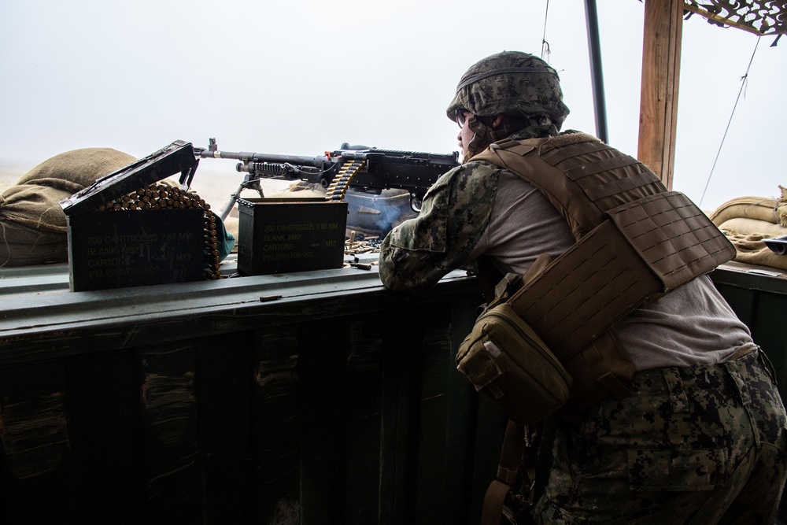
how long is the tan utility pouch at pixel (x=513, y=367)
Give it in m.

Approx. 0.216 meters.

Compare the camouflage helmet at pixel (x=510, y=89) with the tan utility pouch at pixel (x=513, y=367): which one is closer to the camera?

The tan utility pouch.

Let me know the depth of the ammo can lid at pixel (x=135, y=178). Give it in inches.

Approx. 56.6 inches.

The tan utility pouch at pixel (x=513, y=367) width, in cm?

Approx. 14.5 centimeters.

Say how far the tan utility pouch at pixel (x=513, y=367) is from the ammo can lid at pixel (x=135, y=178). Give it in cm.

Approx. 79.8 centimeters.

